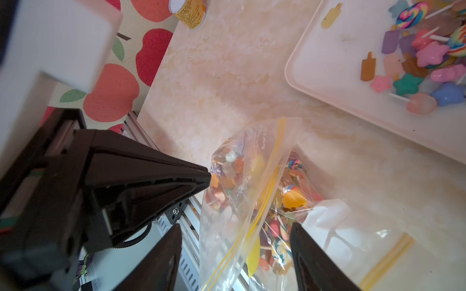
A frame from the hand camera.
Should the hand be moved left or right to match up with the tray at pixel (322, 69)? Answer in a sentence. Measured against the claw, the tray at pixel (322, 69) lies right.
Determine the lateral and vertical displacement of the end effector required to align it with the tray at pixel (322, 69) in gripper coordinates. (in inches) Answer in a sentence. To line the gripper up with the tray at pixel (322, 69) in its own frame, it should move 5.3 in right and 2.6 in up.
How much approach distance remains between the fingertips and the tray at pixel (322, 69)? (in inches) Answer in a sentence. The along-axis distance from the fingertips to the tray at pixel (322, 69) works out to 8.3 in.
